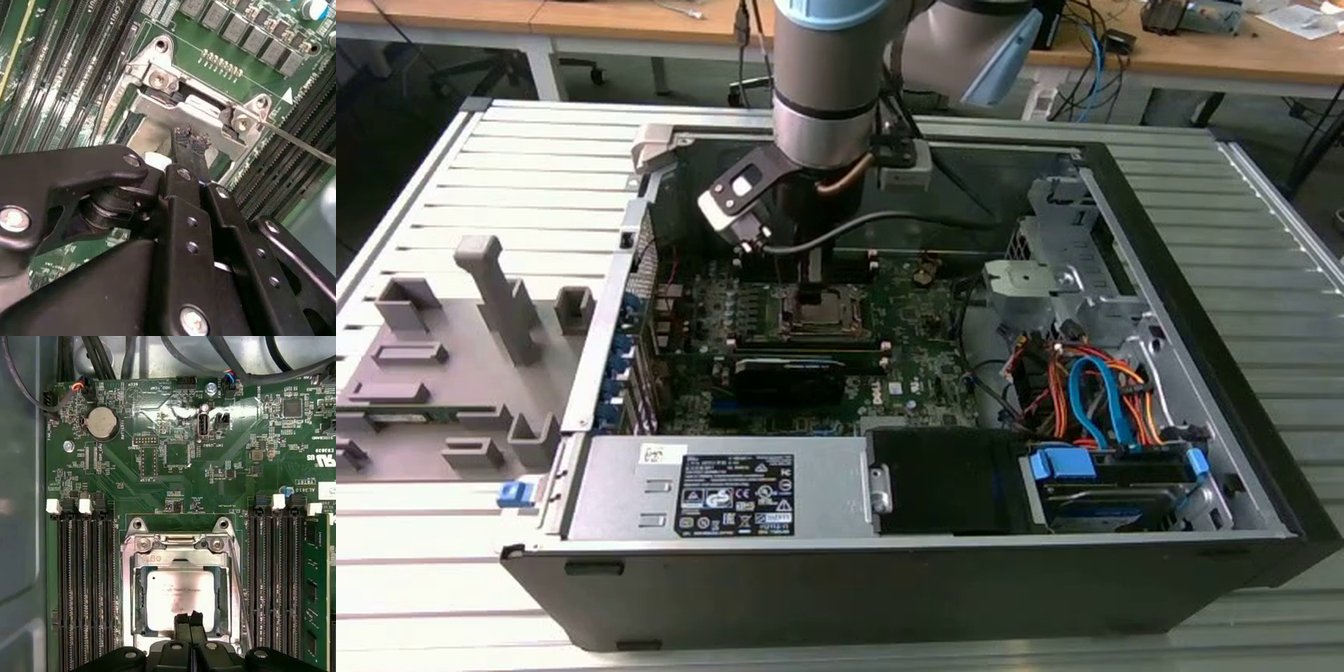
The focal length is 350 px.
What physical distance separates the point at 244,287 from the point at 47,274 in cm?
16.3

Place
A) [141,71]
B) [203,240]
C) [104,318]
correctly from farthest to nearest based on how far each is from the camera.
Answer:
[141,71] → [203,240] → [104,318]

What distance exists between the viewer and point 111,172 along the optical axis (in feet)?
0.346

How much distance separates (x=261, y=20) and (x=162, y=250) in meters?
0.115

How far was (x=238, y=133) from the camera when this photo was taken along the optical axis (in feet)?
0.568

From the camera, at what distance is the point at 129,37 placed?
0.150 m

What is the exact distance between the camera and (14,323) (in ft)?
0.180

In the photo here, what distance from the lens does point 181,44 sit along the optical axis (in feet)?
0.505

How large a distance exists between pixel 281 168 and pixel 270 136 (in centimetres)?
1.9

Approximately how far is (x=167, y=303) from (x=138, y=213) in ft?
0.175

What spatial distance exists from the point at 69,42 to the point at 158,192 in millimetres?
78

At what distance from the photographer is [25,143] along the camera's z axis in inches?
6.59

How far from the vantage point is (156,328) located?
0.205 ft

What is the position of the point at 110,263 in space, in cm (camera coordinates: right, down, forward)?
(-1.3, 2.1, 7.7)

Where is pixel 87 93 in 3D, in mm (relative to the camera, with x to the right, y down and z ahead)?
(-37, -34, 159)

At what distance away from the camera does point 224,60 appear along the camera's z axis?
159 millimetres

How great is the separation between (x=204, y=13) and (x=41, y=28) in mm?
68

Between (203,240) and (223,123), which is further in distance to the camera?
(223,123)

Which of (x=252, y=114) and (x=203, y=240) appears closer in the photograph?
(x=203, y=240)

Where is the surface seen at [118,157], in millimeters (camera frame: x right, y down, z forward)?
(-16, -3, 115)

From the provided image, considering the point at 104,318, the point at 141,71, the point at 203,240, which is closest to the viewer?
the point at 104,318

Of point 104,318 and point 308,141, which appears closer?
point 104,318

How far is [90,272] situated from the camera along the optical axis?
0.237 feet
